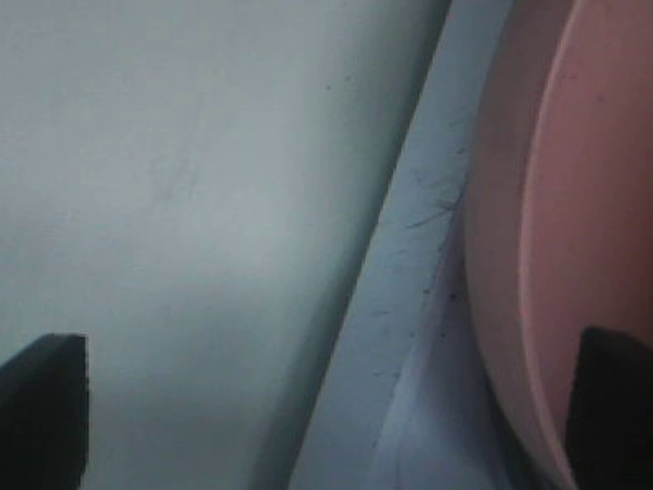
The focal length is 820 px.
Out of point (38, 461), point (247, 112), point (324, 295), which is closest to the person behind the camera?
point (38, 461)

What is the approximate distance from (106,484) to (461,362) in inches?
3.85

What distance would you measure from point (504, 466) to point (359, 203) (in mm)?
88

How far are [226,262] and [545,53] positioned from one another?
102mm

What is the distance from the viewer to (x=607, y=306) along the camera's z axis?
9.41 inches

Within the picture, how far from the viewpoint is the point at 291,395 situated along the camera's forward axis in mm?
248

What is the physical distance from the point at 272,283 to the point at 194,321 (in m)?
0.025

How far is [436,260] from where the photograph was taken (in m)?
0.207

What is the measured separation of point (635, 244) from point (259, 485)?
0.132 metres

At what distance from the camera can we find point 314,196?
9.30 inches

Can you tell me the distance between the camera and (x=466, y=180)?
196mm

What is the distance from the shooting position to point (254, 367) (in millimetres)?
236

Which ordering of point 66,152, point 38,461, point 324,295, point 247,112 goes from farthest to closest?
point 324,295 → point 247,112 → point 66,152 → point 38,461

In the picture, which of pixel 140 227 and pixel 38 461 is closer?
pixel 38 461

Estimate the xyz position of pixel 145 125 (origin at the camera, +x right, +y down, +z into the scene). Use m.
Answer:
(-0.044, -0.029, 0.200)

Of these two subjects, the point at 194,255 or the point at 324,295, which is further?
the point at 324,295

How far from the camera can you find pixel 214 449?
23.5 cm

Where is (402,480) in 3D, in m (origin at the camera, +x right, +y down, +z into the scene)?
(0.020, 0.062, 0.225)

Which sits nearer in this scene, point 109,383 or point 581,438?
point 581,438

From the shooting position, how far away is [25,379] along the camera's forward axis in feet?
0.331

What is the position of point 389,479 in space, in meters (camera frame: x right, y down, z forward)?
(0.016, 0.060, 0.218)

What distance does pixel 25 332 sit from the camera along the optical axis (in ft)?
0.639

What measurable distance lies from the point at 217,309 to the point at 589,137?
0.111 metres
